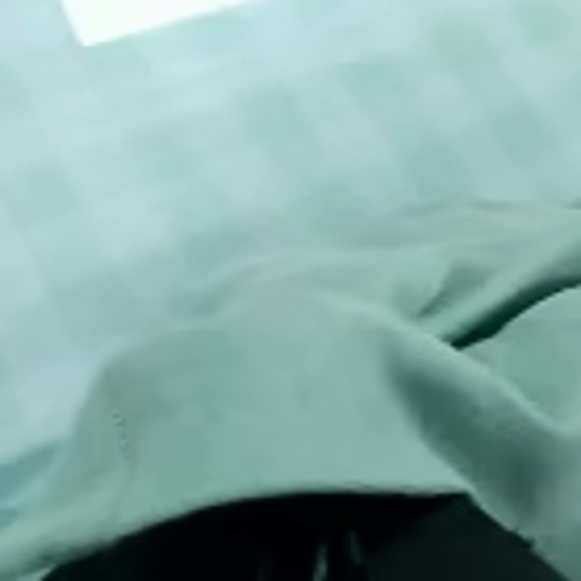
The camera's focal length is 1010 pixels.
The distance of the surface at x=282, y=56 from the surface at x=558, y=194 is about 199 mm.
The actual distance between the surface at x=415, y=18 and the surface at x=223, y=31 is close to 136 mm.
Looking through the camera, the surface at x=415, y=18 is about 684 mm away.
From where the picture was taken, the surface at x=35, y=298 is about 531 mm away.
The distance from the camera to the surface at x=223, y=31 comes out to 645 mm.
